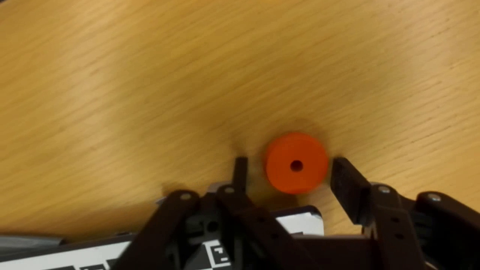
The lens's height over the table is 150 millimetres.
